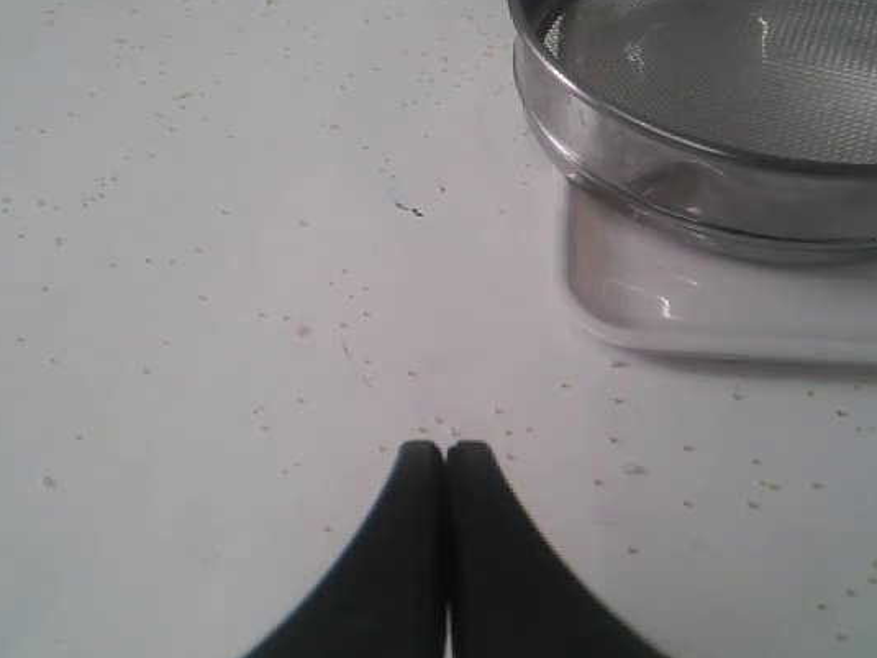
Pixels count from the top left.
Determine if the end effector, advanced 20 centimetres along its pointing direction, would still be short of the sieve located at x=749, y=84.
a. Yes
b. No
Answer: a. Yes
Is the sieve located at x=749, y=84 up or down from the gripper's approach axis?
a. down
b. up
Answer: b. up
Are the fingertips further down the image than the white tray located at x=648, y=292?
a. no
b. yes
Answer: b. yes
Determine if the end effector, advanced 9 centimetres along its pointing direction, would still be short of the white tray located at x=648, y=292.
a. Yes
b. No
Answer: a. Yes
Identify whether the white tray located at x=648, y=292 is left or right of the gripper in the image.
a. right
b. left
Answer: a. right
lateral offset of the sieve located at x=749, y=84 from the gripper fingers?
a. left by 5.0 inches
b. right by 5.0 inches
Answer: b. right by 5.0 inches
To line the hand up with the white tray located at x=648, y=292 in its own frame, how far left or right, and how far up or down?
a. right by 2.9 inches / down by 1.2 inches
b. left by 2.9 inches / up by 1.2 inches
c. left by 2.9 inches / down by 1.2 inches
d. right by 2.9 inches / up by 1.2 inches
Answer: a. right by 2.9 inches / down by 1.2 inches
